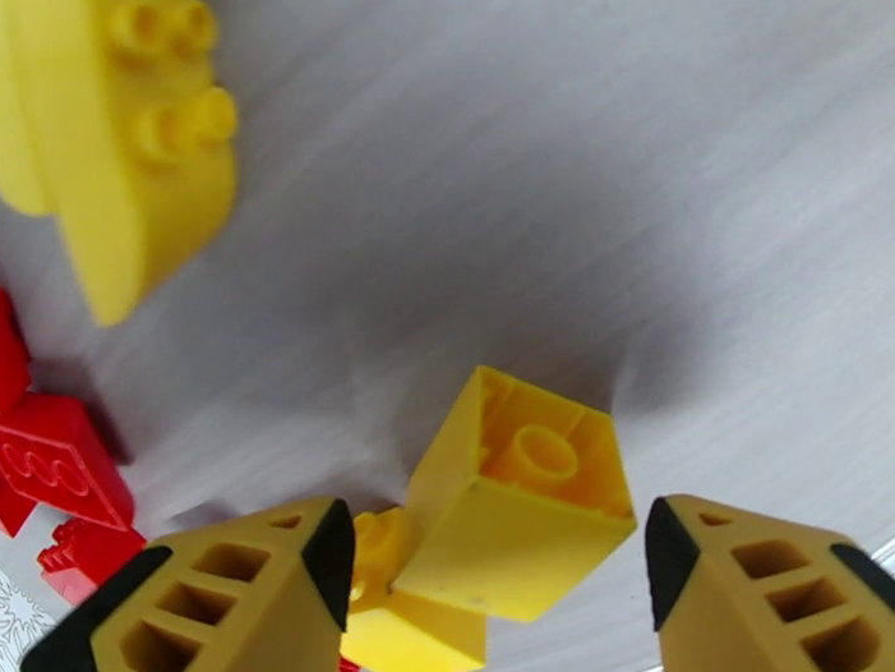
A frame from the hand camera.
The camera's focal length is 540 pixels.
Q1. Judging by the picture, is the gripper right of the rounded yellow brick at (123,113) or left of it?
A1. right

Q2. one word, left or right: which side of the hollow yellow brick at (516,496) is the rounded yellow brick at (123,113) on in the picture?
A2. left

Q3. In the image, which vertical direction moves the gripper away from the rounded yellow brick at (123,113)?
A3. down

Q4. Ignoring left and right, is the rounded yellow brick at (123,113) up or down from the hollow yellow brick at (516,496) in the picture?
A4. up

